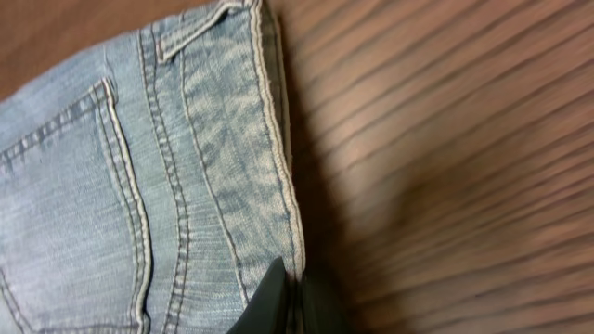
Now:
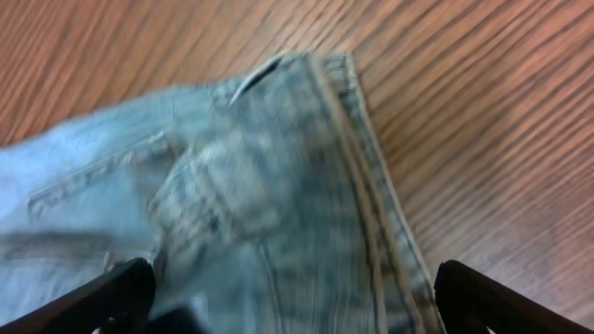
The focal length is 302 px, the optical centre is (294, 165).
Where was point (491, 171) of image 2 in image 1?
out of view
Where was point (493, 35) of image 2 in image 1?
out of view
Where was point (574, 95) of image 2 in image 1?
out of view
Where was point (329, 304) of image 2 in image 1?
out of view
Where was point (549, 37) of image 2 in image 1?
out of view
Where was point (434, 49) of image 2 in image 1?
out of view
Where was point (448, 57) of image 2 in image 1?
out of view
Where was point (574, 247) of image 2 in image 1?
out of view
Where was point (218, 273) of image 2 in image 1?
out of view
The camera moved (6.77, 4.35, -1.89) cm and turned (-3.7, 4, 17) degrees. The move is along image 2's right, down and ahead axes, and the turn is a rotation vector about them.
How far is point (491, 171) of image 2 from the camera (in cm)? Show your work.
In image 1: out of view, so can't triangulate
Estimated depth ≈ 13.7 cm
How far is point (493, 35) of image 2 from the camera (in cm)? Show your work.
In image 1: out of view, so can't triangulate
Estimated depth ≈ 12.9 cm
